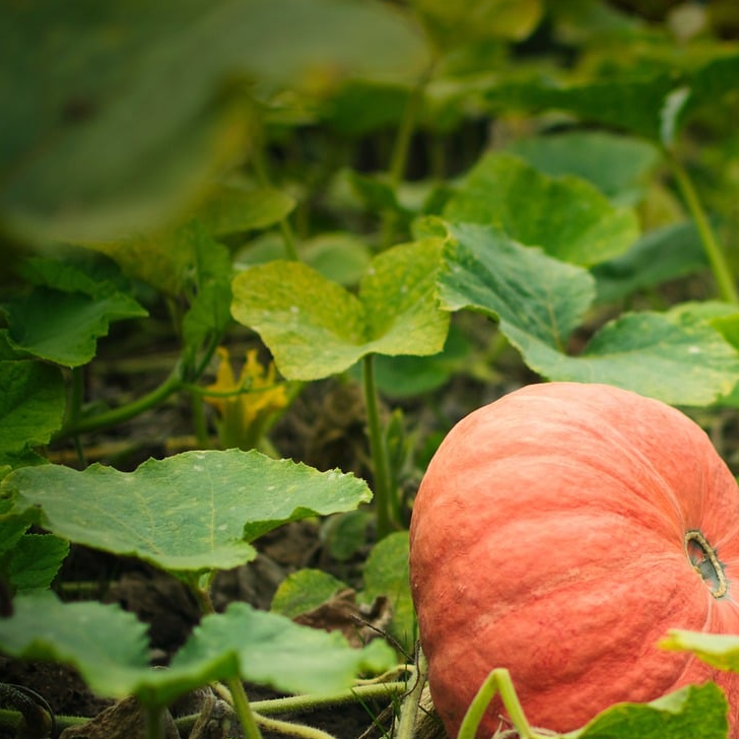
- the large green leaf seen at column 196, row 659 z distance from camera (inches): 34.4
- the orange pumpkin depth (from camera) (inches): 40.5
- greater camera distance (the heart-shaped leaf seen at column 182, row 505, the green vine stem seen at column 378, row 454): green vine stem
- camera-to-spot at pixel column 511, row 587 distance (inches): 40.4
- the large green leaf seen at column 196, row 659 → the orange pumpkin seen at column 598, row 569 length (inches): 10.9
